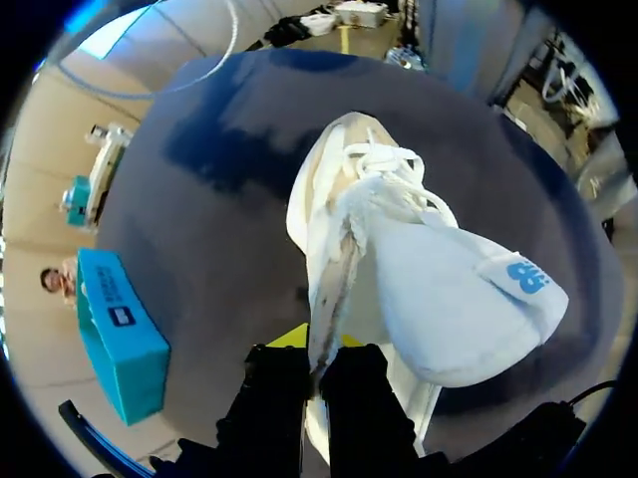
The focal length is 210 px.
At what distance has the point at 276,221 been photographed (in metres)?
0.26

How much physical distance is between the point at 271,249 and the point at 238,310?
98 mm

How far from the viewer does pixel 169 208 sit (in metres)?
0.33

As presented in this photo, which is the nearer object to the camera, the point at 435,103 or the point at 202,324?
the point at 435,103

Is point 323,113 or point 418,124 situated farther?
point 323,113

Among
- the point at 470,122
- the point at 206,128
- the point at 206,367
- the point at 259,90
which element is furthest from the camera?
the point at 206,128

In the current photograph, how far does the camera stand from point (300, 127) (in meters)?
0.27

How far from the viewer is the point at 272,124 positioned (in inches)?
11.05

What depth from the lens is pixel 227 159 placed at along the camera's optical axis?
11.69 inches

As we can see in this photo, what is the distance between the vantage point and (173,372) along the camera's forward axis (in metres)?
0.30

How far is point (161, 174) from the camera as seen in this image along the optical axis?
354 mm

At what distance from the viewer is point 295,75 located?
284 millimetres

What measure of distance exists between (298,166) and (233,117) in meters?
0.19

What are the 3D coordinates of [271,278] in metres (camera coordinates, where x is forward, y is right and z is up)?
(0.256, -0.056, -0.043)

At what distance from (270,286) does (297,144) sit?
0.19m

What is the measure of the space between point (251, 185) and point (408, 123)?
230 mm

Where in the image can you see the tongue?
(522, 278)

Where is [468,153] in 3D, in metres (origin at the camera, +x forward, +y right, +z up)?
(0.201, 0.193, 0.116)
